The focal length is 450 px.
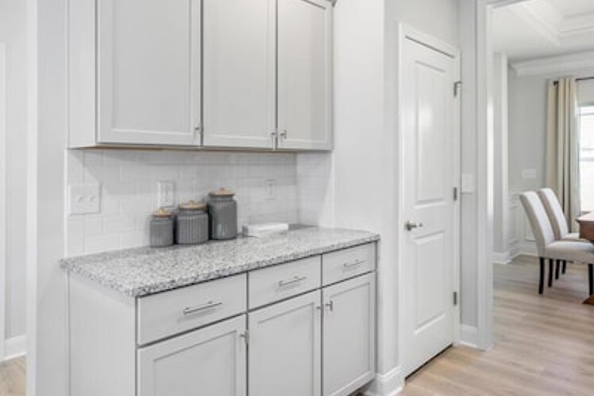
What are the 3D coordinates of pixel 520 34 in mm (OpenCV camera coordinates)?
(2494, -1828, 4882)

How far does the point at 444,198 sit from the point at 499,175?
3.17 metres

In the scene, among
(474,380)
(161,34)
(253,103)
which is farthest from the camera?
(474,380)

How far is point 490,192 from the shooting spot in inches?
125

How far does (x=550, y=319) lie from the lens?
12.6ft

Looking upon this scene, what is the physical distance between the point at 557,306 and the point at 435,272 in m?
1.93

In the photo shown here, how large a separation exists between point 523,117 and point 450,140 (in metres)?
3.98

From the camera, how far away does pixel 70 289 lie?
1.93 meters

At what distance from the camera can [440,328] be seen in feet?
10.3

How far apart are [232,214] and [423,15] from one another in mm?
1780

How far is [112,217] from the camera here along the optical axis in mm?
2093

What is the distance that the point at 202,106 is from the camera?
6.78ft

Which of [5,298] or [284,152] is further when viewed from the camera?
[5,298]

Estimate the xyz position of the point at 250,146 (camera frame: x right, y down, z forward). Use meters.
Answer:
(-0.24, -0.27, 2.29)

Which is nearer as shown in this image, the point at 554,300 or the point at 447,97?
the point at 447,97

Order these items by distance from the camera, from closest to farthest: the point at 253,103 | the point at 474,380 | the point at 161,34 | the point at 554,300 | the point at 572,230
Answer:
the point at 161,34
the point at 253,103
the point at 474,380
the point at 554,300
the point at 572,230

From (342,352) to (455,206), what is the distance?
4.73 feet

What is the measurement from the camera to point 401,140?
8.61 feet

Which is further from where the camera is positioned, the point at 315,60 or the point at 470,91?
the point at 470,91

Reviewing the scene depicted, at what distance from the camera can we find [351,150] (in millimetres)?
2677

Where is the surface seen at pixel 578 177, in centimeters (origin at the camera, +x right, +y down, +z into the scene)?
(376, -29, 597)

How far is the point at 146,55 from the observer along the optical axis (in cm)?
185

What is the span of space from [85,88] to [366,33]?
5.12 feet
